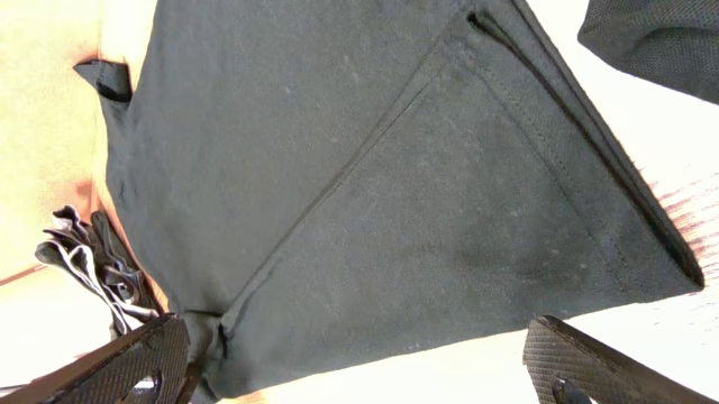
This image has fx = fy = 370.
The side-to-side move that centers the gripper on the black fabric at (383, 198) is 1.6 centimeters right.
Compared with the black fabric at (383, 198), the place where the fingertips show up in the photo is lower.
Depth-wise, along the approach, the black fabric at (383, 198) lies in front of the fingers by 12.9 centimeters.
